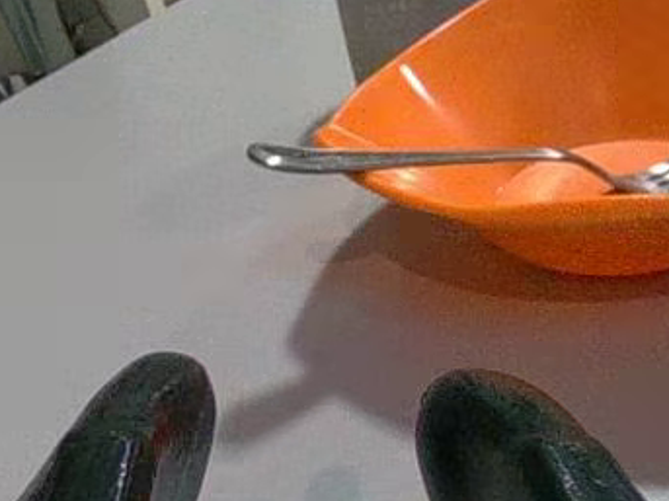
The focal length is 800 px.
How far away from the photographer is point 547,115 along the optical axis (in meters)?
0.353

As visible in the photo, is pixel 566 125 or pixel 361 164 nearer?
pixel 361 164

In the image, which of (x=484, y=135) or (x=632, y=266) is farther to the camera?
(x=484, y=135)

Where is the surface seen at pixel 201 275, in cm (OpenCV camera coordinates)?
(-5.8, 1.1, 34.3)

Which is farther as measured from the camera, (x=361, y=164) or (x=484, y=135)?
(x=484, y=135)

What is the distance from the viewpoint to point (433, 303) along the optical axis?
28.6 cm

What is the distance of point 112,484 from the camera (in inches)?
2.61

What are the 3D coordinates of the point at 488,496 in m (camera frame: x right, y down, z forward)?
(0.016, 0.026, 0.083)

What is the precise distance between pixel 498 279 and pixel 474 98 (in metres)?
0.097

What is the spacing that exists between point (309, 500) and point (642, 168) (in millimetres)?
190

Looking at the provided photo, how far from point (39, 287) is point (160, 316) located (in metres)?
0.090

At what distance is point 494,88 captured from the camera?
354 mm

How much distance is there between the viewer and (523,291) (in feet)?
0.918

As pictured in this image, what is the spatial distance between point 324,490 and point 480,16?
227mm

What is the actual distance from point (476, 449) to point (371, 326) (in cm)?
19.7

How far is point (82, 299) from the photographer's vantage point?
0.354 m

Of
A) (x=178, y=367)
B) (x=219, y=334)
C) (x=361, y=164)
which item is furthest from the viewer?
(x=219, y=334)

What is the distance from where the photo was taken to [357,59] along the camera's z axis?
17.09 inches

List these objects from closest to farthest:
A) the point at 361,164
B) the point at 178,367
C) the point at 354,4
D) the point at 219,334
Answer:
the point at 178,367 → the point at 361,164 → the point at 219,334 → the point at 354,4

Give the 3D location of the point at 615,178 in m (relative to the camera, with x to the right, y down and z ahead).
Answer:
(0.103, -0.026, 0.313)

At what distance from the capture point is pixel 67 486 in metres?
0.066

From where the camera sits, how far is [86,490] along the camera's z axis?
6.6 centimetres
